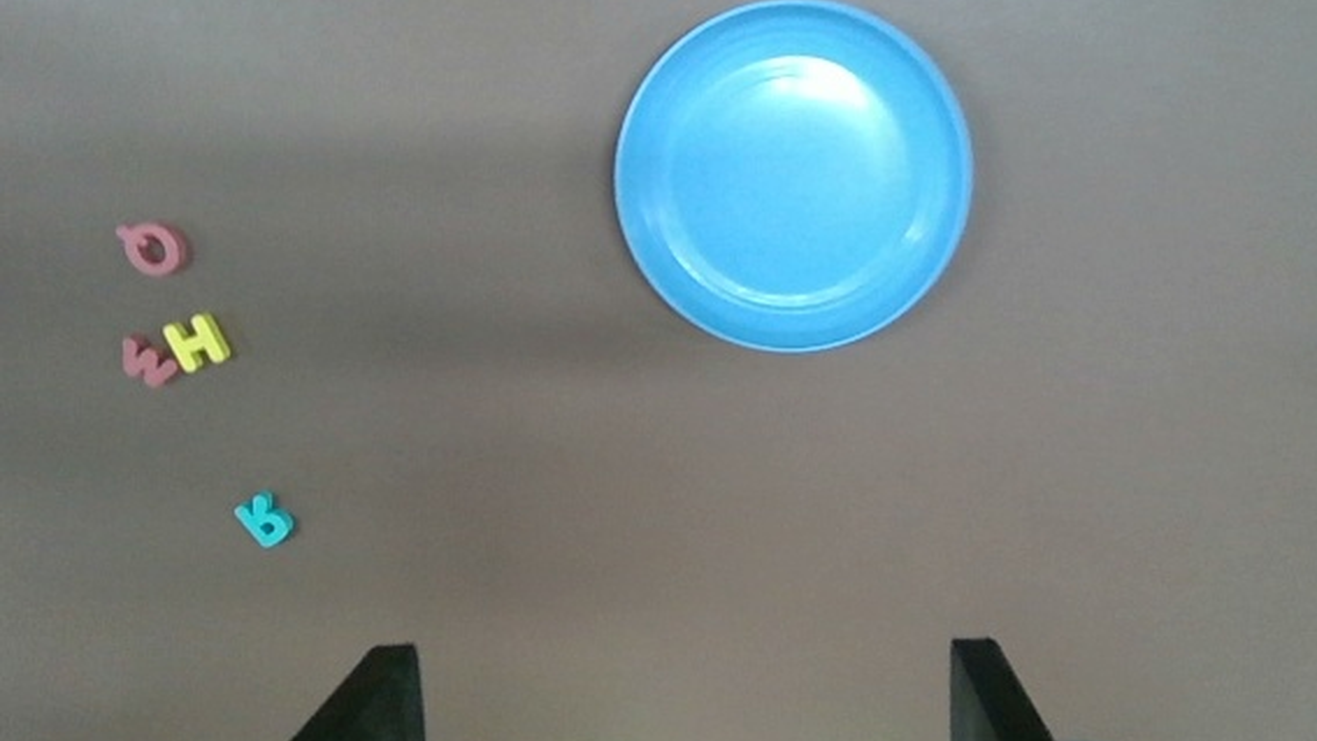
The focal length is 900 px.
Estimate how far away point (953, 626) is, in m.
0.615
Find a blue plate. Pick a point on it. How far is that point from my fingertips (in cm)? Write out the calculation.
Where the fingertips would meet: at (689, 653), depth: about 16.4 cm
Blue plate: at (793, 161), depth: about 51.9 cm
Ahead = object depth - fingertip depth = 51.9 - 16.4 = 35.5 cm
Right of the fingertips: about 3.6 cm
Down from the fingertips: about -15.5 cm
Straight-line distance = sqrt(ahead^2 + right^2 + down^2) = sqrt(35.5^2 + 3.6^2 + (-15.5)^2) = 38.9 cm
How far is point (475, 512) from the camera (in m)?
0.597
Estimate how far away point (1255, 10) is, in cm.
49.2
